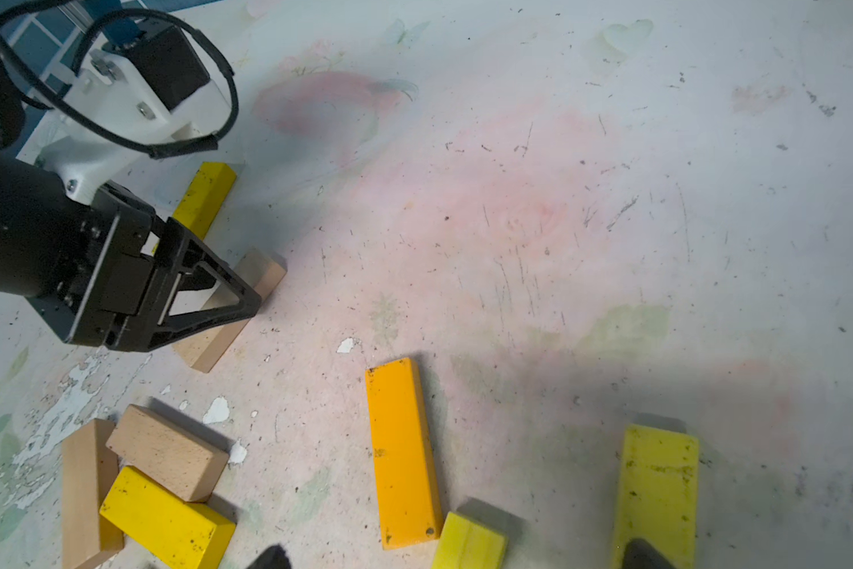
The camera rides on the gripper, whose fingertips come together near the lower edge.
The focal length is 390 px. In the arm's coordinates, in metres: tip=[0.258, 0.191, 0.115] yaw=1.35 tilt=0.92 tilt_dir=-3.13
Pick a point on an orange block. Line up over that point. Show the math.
Orange block: at (402, 452)
Spot straight below the gripper: (505, 542)
Error right in the image ≈ -0.051 m
Error up in the image ≈ 0.038 m
Image right, in the arm's axes = (cos(yaw), sin(yaw)) = (cos(1.35), sin(1.35)) = (0.219, 0.976)
Image up, in the arm's axes = (-sin(yaw), cos(yaw)) = (-0.976, 0.219)
Move = error right × image right + error up × image up = -0.051 × (0.219, 0.976) + 0.038 × (-0.976, 0.219) = (-0.048, -0.041) m
Target = tip + move = (0.258, 0.191) + (-0.048, -0.041) = (0.210, 0.150) m
Distance to move = √((-0.048)² + (-0.041)²) = 0.063 m
Lined up to begin with (within 0.02 m)? 0.063 ≥ 0.02, so no
